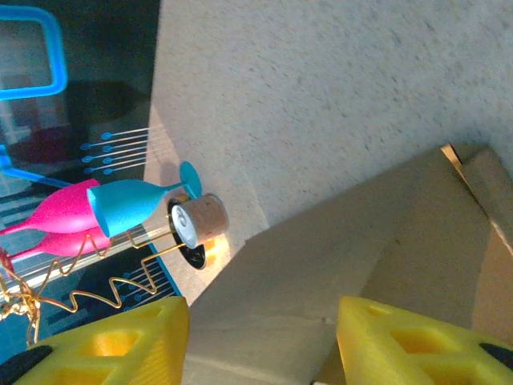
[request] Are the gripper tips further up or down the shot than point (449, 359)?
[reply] up
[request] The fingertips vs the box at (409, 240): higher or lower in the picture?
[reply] lower
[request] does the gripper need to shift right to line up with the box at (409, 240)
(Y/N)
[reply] Y
